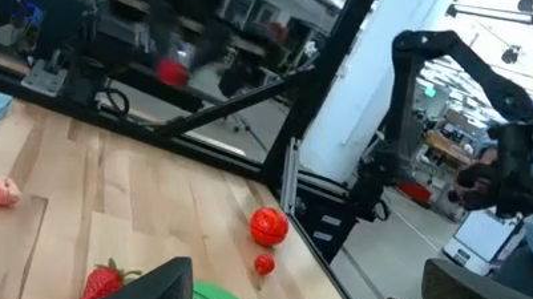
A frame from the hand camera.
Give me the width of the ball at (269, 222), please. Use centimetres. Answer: Looks like 5.2 cm.
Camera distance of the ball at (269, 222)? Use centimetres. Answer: The depth is 59.4 cm.
